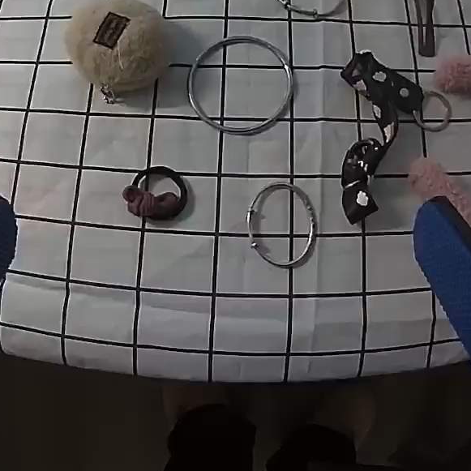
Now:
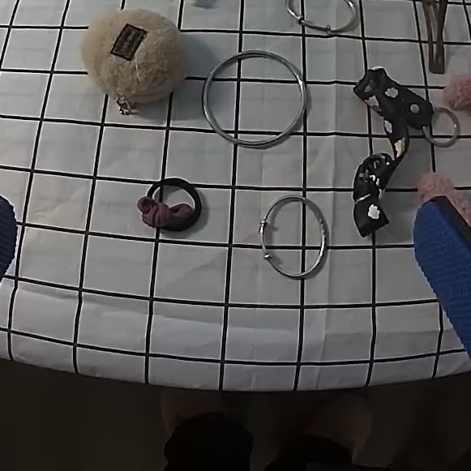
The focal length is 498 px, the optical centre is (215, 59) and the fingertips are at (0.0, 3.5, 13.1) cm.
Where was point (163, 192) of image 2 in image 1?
[148, 181]
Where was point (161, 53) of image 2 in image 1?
[144, 40]
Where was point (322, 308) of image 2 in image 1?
[311, 297]
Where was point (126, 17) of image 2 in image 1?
[109, 5]
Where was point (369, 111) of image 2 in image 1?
[357, 95]
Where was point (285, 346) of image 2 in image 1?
[274, 336]
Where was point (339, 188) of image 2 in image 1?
[327, 174]
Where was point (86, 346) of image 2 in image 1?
[75, 338]
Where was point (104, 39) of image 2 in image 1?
[86, 27]
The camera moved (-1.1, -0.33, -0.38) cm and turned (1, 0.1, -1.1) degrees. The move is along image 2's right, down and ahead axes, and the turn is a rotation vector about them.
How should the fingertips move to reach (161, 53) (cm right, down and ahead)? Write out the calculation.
Match in image 1: (144, 40)
Lens distortion: small
Without the rotation = (144, 40) rotated by (-1, -0.1, 1.1) degrees = (143, 47)
Disparity in x = 143 - 161 = -18 px
Pixels from centre = 143 - 215 = -72 px
Depth = (focal length · move right - pixels from centre · move ahead) / disparity = (498 · (-1.1) - (-72) · (-0.38)) / (-18) = (-547.8 - 27.36) / (-18) = -575.16 / (-18) = 32.0 cm
Right of the camera = (x - centre x) · depth / focal length = (161 - 215) · 32.0 / 498 = -3.5 cm
Down from the camera = (y - centre y) · depth / focal length = (53 - 59) · 32.0 / 498 = -0.4 cm
Offset = (right, down, depth) - fingertips = (-3.5, -0.4, 32.0) - (0.0, 3.5, 13.1) = (-3.5, -3.9, 18.9) cm
If I closed now, would that point be between the fingertips? no
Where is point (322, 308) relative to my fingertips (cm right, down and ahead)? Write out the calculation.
Match in image 1: (311, 297)
Lens distortion: too large to triangulate
Depth ≈ 27.8 cm
Right of the camera ≈ 6.6 cm
Down from the camera ≈ 15.5 cm
Offset = (right, down, depth) - fingertips = (6.6, 15.5, 27.8) - (0.0, 3.5, 13.1) = (6.6, 12.0, 14.7) cm
If I closed now, would that point be between the fingertips? no
